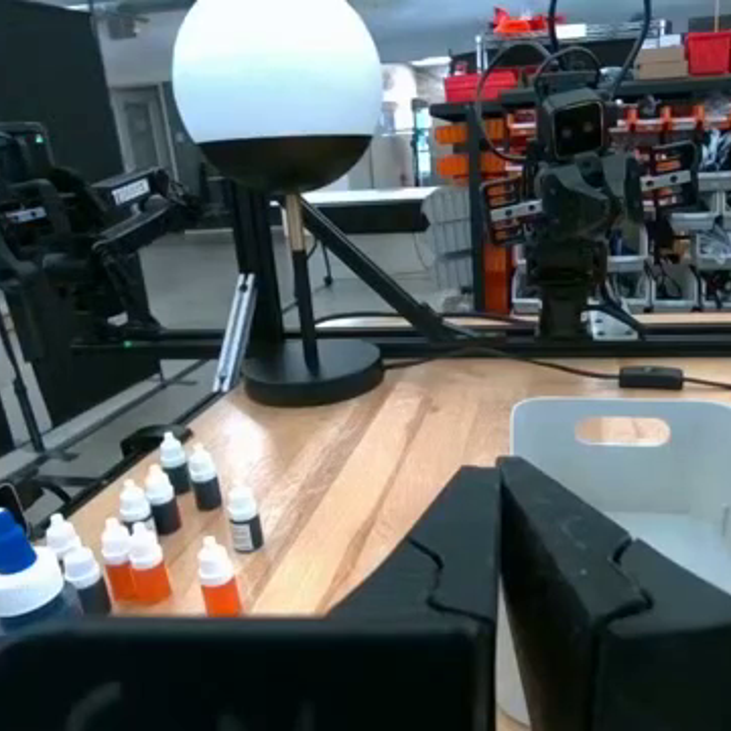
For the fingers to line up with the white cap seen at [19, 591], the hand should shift 17.0 cm to the left.
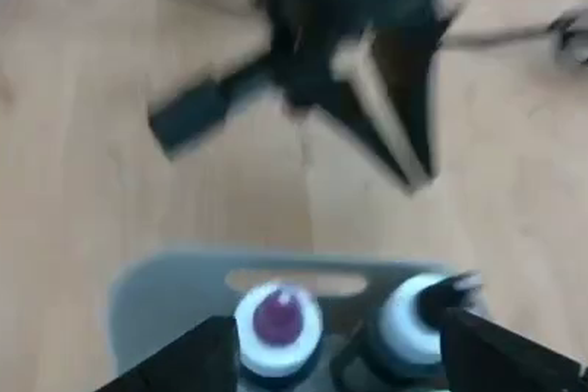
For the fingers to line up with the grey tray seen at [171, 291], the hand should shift 5.9 cm to the left.
